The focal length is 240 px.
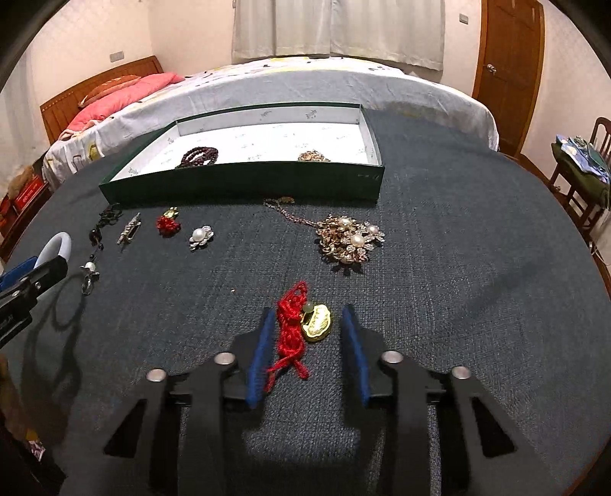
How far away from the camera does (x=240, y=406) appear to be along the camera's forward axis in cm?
6.1

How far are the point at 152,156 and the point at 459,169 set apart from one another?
449mm

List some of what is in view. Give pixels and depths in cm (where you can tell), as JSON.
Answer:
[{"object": "small red-and-gold charm", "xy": [168, 222], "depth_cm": 17.2}, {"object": "long rhinestone brooch", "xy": [129, 228], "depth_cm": 17.4}, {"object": "black cord necklace", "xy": [105, 221]}, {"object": "dark red bead bracelet", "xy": [199, 155]}, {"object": "pearl flower brooch", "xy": [201, 237], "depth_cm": 16.5}, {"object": "chain", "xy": [349, 239]}]

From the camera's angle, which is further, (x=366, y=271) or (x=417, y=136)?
(x=417, y=136)

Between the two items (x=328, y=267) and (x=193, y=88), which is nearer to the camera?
(x=328, y=267)

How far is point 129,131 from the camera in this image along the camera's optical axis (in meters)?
0.531

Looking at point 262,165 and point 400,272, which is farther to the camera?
point 262,165

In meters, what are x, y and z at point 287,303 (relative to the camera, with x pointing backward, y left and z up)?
(-0.124, 0.012, -0.025)

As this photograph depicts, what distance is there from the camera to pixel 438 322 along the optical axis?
12.1cm

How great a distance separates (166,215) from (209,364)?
16.8cm

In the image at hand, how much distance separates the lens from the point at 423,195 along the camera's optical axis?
0.200m

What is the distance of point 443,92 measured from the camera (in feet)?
1.304

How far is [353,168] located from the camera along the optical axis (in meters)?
0.169

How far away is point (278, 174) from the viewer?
0.179 m

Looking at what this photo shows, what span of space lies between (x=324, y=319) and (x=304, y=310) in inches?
0.45

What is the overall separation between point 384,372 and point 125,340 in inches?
6.25

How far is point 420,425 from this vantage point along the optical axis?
44 mm

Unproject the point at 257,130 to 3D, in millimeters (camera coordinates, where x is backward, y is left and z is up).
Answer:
(-314, 79, 191)
